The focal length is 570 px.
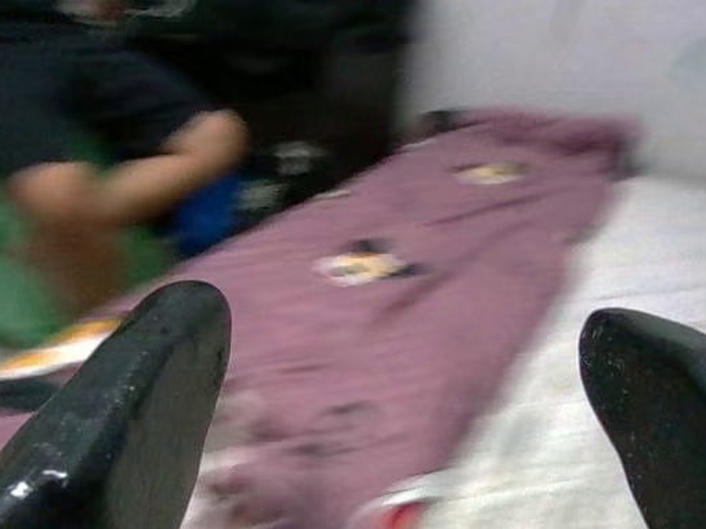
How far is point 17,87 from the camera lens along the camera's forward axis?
2.979ft

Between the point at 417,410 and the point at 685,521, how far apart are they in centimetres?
43.4

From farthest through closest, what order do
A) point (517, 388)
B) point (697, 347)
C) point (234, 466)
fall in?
1. point (517, 388)
2. point (234, 466)
3. point (697, 347)

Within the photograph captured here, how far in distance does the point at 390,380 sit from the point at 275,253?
0.344m

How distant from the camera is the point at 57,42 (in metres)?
0.982

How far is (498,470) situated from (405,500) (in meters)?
0.104

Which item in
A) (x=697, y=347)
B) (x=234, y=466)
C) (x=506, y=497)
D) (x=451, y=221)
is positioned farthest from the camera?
(x=451, y=221)

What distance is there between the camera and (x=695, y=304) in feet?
2.368

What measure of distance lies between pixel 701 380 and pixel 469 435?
0.460 m

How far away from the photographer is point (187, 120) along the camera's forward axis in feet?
3.441

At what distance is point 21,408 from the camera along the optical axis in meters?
0.500

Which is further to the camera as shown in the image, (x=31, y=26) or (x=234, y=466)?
(x=31, y=26)

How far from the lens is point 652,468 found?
0.078 metres

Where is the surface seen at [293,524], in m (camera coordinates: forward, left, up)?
(0.325, 0.035, -0.154)

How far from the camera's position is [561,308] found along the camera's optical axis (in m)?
0.719

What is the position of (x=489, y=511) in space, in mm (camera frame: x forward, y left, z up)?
(434, -109, -198)

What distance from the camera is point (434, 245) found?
2.725ft

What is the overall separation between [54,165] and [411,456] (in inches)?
28.93

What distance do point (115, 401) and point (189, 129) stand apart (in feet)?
3.470

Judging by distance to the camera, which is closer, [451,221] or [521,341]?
[521,341]

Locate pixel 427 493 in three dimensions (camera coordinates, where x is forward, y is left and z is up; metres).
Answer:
(0.423, -0.057, -0.178)

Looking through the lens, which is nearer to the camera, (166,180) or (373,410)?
(373,410)

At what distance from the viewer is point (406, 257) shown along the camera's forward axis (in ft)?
2.621
